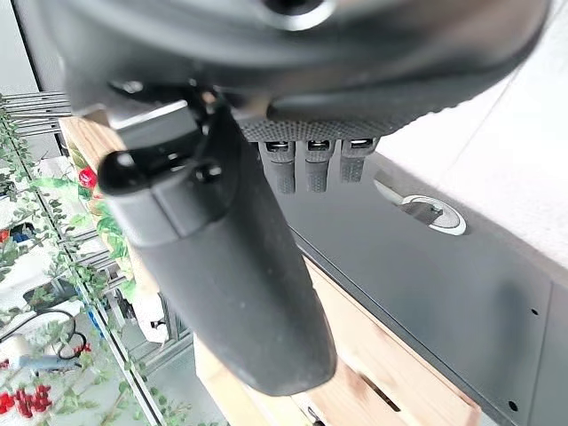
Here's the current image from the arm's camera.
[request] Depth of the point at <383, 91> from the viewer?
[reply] about 0.058 metres
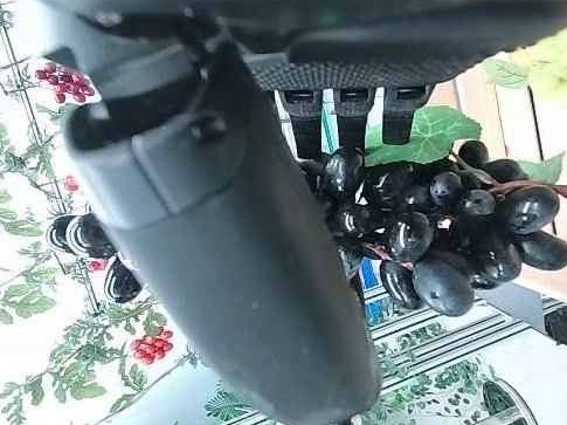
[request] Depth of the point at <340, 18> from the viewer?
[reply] about 0.051 metres
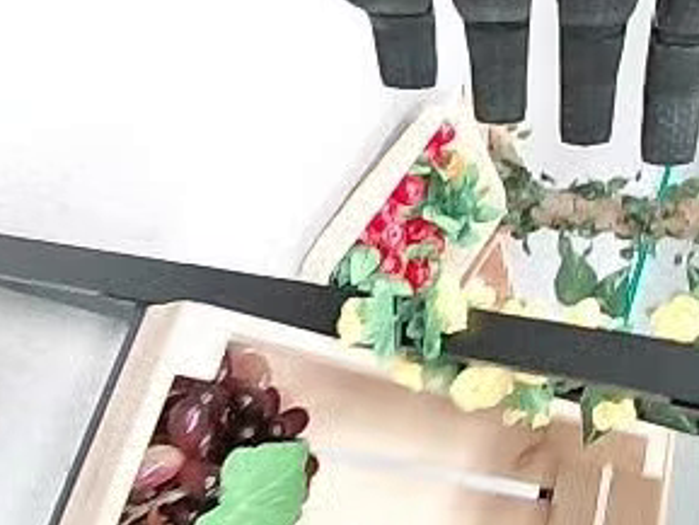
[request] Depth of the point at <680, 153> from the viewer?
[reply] about 0.144 metres
